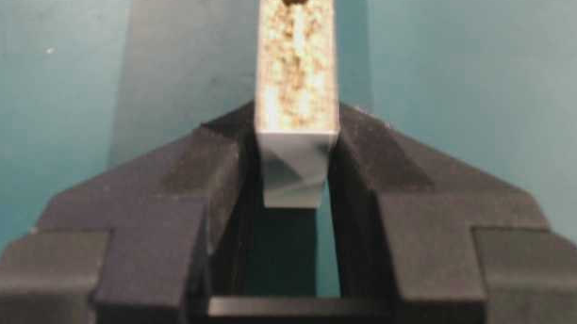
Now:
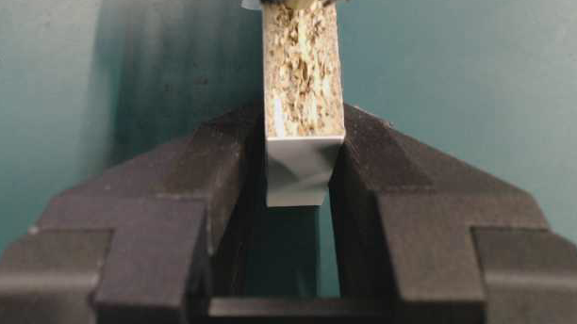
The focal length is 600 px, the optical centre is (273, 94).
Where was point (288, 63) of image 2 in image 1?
[282, 58]
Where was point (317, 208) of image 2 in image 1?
[317, 209]
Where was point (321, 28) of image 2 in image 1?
[317, 25]
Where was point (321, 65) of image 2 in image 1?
[314, 61]
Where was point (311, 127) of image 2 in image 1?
[303, 121]
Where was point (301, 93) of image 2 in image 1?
[293, 88]
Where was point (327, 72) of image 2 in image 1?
[320, 68]
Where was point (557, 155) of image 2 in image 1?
[557, 166]
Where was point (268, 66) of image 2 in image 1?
[262, 60]
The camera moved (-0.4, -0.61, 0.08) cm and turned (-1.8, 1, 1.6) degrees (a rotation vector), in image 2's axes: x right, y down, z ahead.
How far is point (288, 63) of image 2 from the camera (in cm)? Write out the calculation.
Match in image 1: (282, 58)
Lens distortion: small
Without the rotation = (282, 58) rotated by (1.8, -1, -1.6) degrees = (270, 39)
Parallax in y = 39 - 63 = -24 px
Pixels from centre = 39 - 94 = -55 px
Depth = (focal length × move down - pixels from centre × move ahead) / parallax = (600 × (-0.61) - (-55) × 0.08) / (-24) = (-366 - (-4.4)) / (-24) = -361.6 / (-24) = 15.1 cm
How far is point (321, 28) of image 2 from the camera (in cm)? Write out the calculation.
Match in image 1: (317, 25)
Lens distortion: small
Without the rotation = (317, 25) rotated by (1.8, -1, -1.6) degrees = (304, 5)
Parallax in y = 5 - 28 = -23 px
Pixels from centre = 5 - 94 = -89 px
Depth = (focal length × move down - pixels from centre × move ahead) / parallax = (600 × (-0.61) - (-89) × 0.08) / (-23) = (-366 - (-7.12)) / (-23) = -358.88 / (-23) = 15.6 cm
